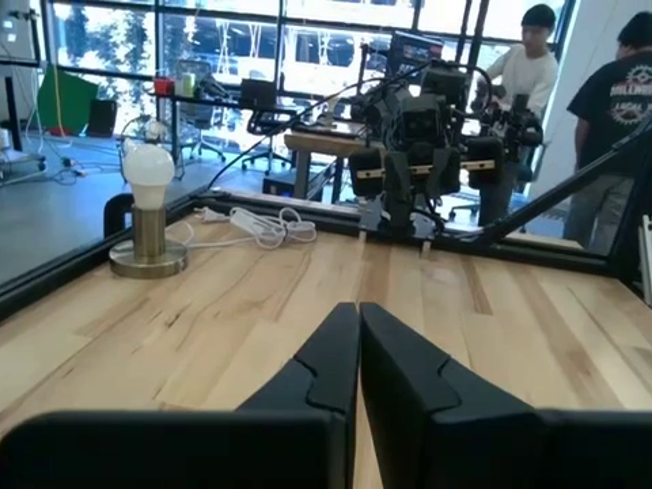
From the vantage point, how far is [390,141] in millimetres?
587

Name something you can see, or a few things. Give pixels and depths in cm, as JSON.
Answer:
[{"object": "table", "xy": [425, 319], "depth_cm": 51.3}]

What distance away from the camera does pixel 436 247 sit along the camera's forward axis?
0.748m

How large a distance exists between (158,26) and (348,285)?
497.2cm

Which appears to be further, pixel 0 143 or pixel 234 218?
pixel 0 143

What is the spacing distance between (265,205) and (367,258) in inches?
10.24

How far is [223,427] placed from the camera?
3.5 cm

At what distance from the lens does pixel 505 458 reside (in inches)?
1.56

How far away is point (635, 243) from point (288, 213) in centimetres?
55.4

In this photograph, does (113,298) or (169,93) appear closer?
(113,298)

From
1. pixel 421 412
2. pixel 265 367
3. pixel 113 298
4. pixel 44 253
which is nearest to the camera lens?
pixel 421 412

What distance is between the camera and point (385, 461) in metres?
0.082

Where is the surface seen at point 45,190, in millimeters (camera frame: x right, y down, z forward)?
(-2351, -450, 3630)

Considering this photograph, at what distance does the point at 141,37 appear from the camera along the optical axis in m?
4.600

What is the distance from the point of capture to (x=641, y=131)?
64.1 centimetres

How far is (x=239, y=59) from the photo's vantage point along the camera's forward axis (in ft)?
14.919

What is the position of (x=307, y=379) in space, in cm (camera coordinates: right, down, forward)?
(-0.3, 2.0, 6.6)

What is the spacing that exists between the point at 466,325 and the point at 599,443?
50.0cm
